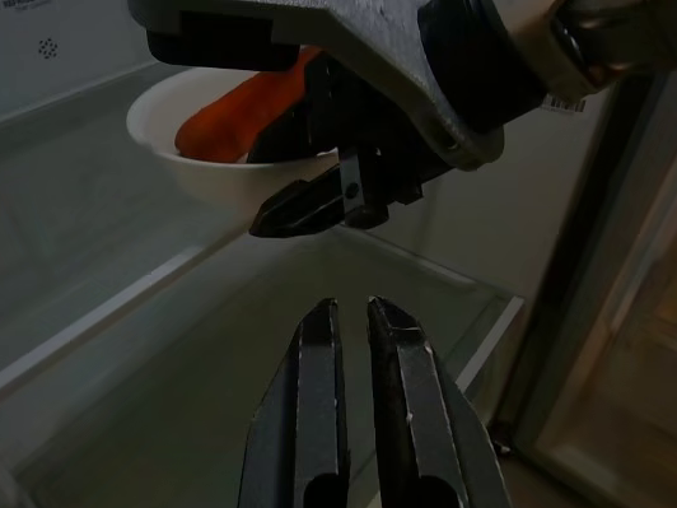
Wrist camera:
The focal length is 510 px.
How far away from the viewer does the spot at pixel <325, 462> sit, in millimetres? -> Around 67 mm
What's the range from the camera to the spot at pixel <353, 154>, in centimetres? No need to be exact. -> Around 19 cm
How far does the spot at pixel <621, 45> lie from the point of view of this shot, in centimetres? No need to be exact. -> Around 15 cm
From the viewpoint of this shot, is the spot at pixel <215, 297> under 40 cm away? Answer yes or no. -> No
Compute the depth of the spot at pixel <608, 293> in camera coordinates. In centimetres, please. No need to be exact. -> Around 48 cm
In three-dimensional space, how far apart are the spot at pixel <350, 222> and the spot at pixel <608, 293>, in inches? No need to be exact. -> Around 15 in
